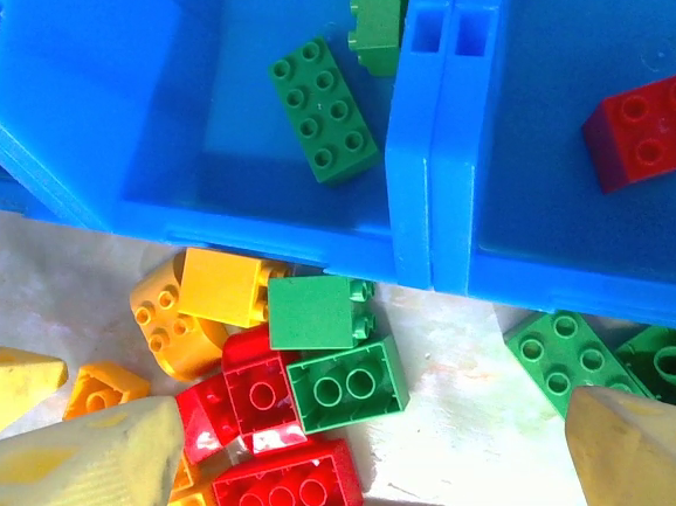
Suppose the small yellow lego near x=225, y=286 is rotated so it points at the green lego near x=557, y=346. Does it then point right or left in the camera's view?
right
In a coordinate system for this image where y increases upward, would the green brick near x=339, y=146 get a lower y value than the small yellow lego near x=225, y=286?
no
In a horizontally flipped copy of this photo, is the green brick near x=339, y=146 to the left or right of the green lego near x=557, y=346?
right
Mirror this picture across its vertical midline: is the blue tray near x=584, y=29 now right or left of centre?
left
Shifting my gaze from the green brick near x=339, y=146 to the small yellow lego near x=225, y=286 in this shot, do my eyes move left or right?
left
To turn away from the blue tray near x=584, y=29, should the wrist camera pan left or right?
left
